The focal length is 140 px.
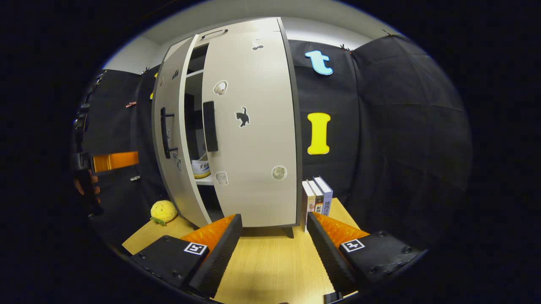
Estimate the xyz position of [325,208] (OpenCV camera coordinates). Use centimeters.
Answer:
(21.6, 24.2, 47.2)

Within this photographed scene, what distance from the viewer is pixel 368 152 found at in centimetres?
76.9

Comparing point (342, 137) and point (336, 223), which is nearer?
point (336, 223)

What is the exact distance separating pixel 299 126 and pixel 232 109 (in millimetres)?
183

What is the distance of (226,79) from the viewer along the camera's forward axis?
0.955 ft

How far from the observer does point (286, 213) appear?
0.415 meters

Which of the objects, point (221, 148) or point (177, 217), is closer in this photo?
point (221, 148)

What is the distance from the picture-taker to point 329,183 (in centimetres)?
91.7

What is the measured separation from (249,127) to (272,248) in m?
0.526

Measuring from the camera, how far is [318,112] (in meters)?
0.803

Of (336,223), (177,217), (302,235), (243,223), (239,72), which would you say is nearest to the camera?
(336,223)

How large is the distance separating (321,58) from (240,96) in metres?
0.890

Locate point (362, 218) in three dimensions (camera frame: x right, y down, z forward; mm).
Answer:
(701, 551, 762)

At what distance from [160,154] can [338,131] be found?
0.995 m

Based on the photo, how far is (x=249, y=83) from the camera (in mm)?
303

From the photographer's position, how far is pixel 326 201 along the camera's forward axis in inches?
18.19

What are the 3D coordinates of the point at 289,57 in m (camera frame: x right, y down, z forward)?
(0.054, -0.333, 0.295)

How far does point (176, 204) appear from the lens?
0.411 metres

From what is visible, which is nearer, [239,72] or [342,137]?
[239,72]

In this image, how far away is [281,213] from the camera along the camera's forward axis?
0.413 meters

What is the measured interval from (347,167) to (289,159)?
0.752m

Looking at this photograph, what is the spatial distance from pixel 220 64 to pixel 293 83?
21.9 centimetres

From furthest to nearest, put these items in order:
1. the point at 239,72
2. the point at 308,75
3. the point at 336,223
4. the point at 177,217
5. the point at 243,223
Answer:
1. the point at 308,75
2. the point at 177,217
3. the point at 243,223
4. the point at 239,72
5. the point at 336,223
